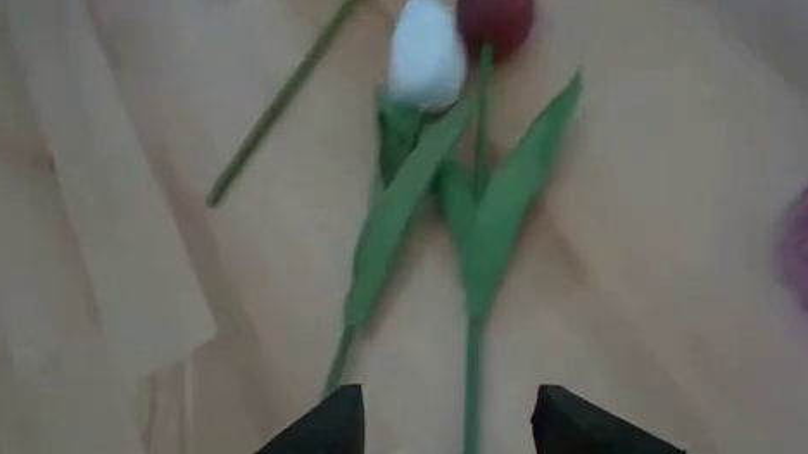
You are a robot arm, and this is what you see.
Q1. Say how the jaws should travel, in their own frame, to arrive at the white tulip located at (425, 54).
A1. Left: 0.1 cm, up: 7.4 cm, forward: 15.5 cm.

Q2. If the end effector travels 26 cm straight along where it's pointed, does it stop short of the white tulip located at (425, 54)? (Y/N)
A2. N.

